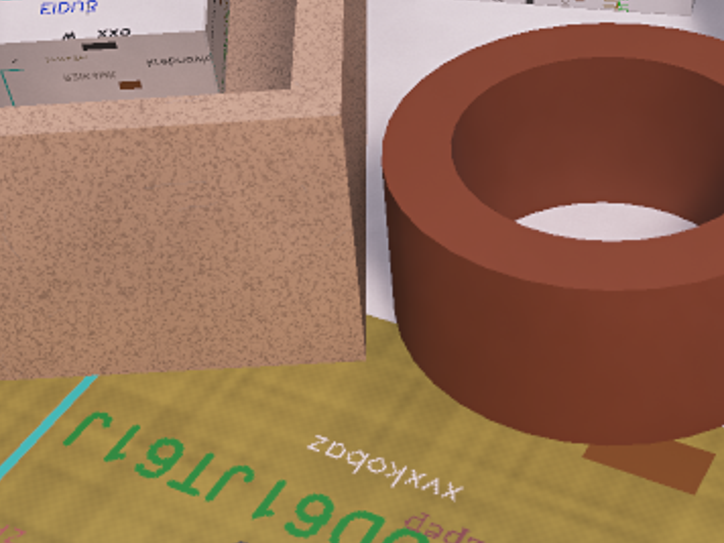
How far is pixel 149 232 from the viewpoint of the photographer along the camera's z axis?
0.370 meters

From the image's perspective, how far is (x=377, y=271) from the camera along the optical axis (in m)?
0.423

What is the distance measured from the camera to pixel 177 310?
385 millimetres

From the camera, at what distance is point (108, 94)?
469mm

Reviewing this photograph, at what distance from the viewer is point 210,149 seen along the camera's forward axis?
1.162 ft

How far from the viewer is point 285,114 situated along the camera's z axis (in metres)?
0.350

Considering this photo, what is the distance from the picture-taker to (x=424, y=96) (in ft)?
1.310

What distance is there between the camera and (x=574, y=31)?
418 millimetres

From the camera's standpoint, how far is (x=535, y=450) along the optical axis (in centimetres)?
36.8
